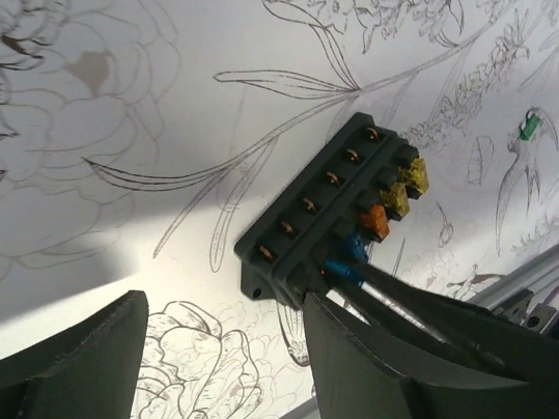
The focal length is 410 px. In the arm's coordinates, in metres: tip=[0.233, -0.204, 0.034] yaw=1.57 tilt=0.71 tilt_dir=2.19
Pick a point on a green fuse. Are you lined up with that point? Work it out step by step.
Green fuse: pixel (528, 129)
Spot straight below the gripper: (170, 264)
Gap right in the picture ≈ 0.319 m
Gap up in the picture ≈ 0.021 m
Picture right, in the arm's axes = (cos(yaw), sin(yaw)) = (cos(1.57), sin(1.57)) = (0.001, 1.000)
Picture up, in the arm's axes = (-sin(yaw), cos(yaw)) = (-1.000, 0.001)
Move = gap right · picture right + gap up · picture up = 0.319 · (0.001, 1.000) + 0.021 · (-1.000, 0.001) = (-0.021, 0.319) m
Target = tip + move = (0.233, -0.204) + (-0.021, 0.319) = (0.212, 0.115) m
Length of the move = √((-0.021)² + 0.319²) = 0.320 m
Lined up (within 0.02 m)? 0.320 ≥ 0.02, so no
